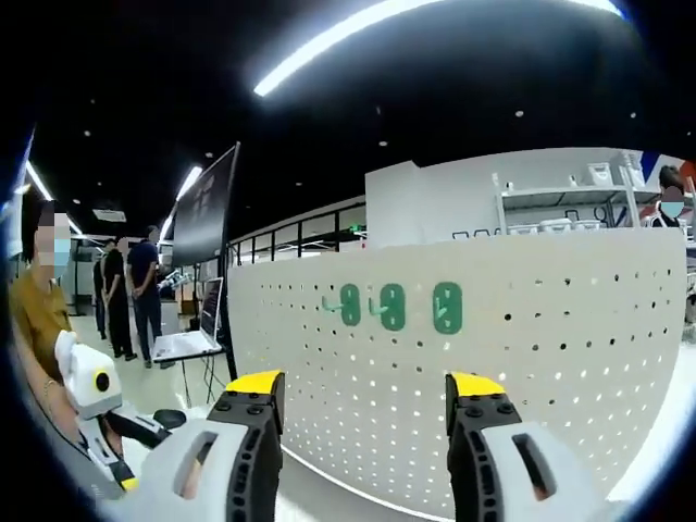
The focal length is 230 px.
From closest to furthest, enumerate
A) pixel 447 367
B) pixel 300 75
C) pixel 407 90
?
1. pixel 447 367
2. pixel 300 75
3. pixel 407 90

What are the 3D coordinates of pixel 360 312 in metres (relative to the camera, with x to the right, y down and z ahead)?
(-0.001, 0.046, 0.234)

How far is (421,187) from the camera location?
276.0cm

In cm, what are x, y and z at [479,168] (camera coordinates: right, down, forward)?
(143.0, -121.1, 235.6)

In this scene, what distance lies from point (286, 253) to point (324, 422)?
187.44 inches

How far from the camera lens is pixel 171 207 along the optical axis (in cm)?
328.6

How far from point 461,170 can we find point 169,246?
6438 millimetres

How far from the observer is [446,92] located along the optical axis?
1.616m

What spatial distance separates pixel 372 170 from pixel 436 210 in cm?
111.1

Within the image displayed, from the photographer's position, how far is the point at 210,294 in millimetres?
791

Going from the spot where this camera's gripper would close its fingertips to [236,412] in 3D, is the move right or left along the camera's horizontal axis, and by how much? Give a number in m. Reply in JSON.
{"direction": "left", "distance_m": 0.051}

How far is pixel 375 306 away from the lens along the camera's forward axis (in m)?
0.224

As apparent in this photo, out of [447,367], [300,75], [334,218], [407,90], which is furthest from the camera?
[334,218]

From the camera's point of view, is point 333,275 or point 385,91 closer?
point 333,275

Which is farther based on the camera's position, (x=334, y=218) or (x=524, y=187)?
(x=334, y=218)

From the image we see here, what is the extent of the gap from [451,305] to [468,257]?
4.2 cm

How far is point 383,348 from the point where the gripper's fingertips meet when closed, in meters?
0.094

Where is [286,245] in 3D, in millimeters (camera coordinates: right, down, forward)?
(-1590, -471, 4699)

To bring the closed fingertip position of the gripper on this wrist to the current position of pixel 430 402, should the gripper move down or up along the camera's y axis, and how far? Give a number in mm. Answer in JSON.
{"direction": "down", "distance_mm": 74}

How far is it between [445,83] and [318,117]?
1367 millimetres

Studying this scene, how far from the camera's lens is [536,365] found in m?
0.133

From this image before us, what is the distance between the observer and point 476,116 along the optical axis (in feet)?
6.026

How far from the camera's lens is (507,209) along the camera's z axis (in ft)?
6.464

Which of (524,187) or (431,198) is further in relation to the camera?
(431,198)

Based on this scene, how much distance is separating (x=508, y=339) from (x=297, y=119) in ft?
8.745

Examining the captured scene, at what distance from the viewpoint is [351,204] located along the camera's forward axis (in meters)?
3.812

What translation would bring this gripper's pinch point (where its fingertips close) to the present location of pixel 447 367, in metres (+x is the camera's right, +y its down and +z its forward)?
(0.064, 0.032, 0.051)
